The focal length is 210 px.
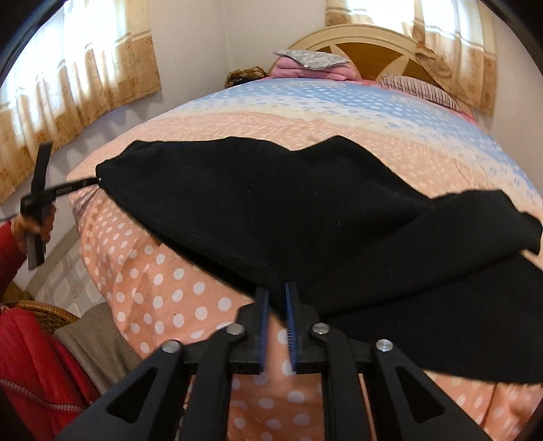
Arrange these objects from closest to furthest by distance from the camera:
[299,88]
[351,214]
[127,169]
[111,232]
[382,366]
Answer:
[382,366] < [351,214] < [111,232] < [127,169] < [299,88]

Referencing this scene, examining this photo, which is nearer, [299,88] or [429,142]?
[429,142]

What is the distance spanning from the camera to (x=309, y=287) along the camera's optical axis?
0.413 feet

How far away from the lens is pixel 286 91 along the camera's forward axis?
2.393 feet

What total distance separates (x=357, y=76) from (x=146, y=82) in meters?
1.625

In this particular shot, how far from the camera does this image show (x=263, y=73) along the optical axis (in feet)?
4.903

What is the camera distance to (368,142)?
12.51 inches

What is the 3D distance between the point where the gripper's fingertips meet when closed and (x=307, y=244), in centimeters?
4.1

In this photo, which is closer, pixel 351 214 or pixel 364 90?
pixel 351 214

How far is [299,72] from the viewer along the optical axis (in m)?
1.150

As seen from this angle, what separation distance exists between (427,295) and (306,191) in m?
0.126

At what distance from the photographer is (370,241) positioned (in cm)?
14.1

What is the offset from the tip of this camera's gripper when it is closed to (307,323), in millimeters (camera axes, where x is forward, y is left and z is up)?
(-46, -14, -2)

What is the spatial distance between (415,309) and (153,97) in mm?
2005

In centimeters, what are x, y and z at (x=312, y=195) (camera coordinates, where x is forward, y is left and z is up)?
(16.9, -3.2, 3.1)

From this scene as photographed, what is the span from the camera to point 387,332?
0.103 meters

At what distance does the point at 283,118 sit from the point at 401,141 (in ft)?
0.921

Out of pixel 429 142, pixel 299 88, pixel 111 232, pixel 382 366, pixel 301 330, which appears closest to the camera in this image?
pixel 382 366

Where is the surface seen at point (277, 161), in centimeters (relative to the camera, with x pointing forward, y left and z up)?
(20.4, -0.4, 7.3)

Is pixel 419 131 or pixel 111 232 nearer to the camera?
pixel 111 232

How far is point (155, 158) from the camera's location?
0.887ft

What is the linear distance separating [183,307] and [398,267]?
14.3 cm

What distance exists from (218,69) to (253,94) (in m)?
1.504

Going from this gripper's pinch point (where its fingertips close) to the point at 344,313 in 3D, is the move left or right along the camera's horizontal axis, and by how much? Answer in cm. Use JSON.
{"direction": "right", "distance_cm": 4.1}

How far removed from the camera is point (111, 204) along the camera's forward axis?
227 mm

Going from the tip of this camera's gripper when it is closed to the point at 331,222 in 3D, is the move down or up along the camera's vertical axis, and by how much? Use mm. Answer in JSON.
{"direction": "up", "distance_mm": 45}

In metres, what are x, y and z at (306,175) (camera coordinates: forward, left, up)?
(0.187, -0.030, 0.054)
